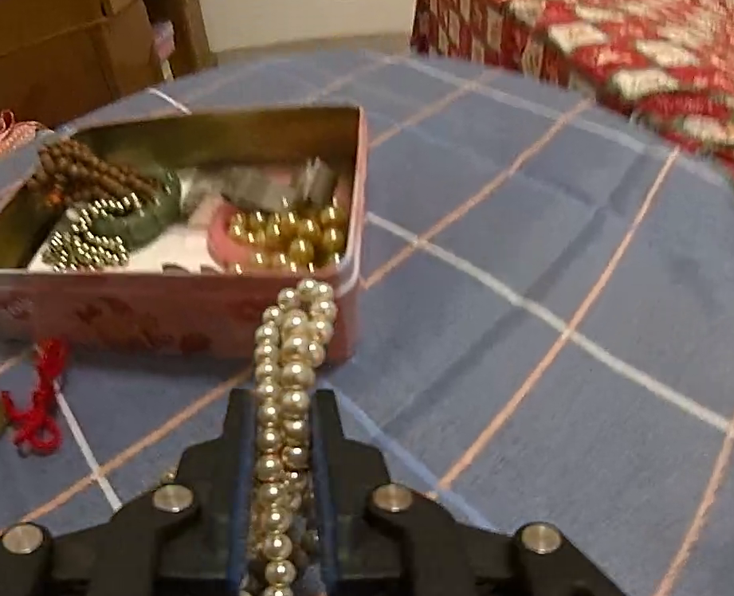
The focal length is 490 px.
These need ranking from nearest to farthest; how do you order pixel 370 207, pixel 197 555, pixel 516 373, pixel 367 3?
1. pixel 197 555
2. pixel 516 373
3. pixel 370 207
4. pixel 367 3

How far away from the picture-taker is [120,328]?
0.620 feet

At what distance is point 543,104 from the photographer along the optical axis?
353 mm

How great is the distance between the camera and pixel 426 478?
161mm

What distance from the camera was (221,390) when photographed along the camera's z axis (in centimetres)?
18.7

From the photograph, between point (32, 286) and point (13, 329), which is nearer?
point (32, 286)

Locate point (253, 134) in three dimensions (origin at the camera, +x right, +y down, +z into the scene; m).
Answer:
(-0.068, -0.102, 0.285)

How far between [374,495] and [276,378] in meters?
0.049

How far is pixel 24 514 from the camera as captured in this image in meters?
0.140

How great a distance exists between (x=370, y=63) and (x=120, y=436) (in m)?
0.382

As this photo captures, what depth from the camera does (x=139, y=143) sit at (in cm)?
28.8

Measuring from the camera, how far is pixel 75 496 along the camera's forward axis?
149mm

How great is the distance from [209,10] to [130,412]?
2300 millimetres

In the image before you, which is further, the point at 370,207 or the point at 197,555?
the point at 370,207

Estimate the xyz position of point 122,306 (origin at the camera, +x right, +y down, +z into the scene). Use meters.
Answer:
(-0.098, 0.004, 0.179)

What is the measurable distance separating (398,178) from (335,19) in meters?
2.147

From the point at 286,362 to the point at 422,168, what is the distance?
0.210 metres

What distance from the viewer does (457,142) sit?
32.1 centimetres

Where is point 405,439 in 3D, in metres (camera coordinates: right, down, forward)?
(0.015, 0.051, 0.173)

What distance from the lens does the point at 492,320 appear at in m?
0.211

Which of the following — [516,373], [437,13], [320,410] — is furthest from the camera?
[437,13]

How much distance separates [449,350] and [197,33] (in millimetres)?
2092
